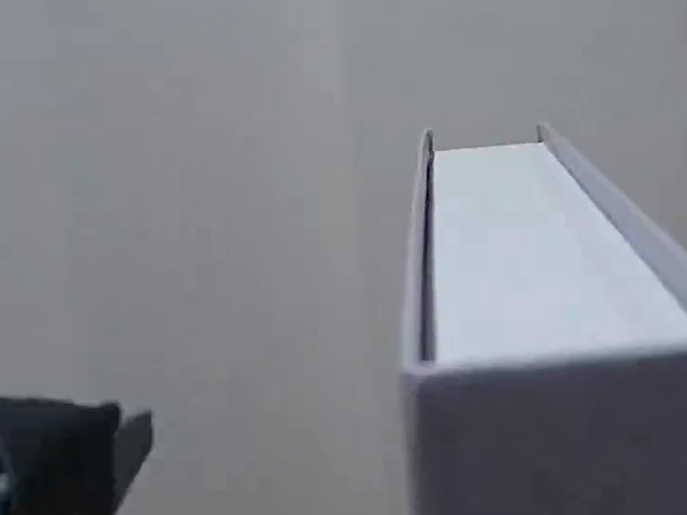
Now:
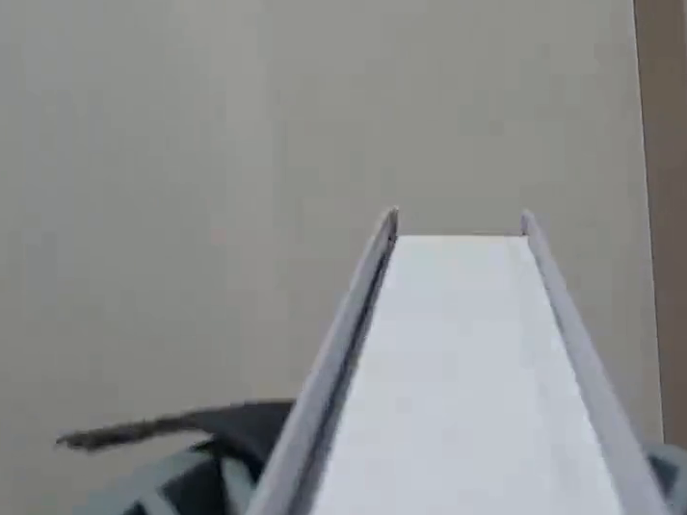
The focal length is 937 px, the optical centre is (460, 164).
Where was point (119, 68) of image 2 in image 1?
[204, 9]
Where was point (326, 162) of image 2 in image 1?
[401, 102]
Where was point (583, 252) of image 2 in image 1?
[649, 196]
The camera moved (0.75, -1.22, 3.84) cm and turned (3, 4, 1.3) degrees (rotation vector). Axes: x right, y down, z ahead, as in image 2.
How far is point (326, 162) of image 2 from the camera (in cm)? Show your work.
In image 1: (401, 102)
Lens distortion: small
With the camera's turn undone = (401, 102) rotated by (-3, -4, -1.3) degrees = (334, 153)
Parallax in y = 153 - 162 = -9 px, too small to triangulate
Depth ≈ 121.3 cm
